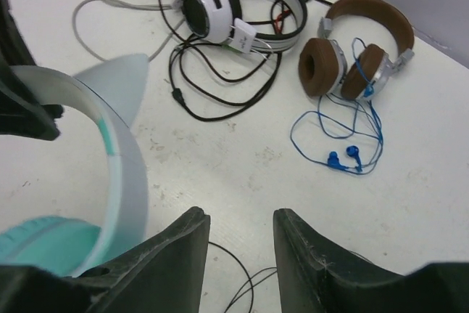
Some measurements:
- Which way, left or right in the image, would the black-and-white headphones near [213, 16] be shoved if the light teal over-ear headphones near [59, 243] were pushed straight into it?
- Right
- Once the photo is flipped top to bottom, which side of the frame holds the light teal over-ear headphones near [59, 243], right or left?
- Left
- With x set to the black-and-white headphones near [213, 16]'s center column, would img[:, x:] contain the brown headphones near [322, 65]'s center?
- Yes
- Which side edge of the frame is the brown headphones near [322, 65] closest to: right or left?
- Right
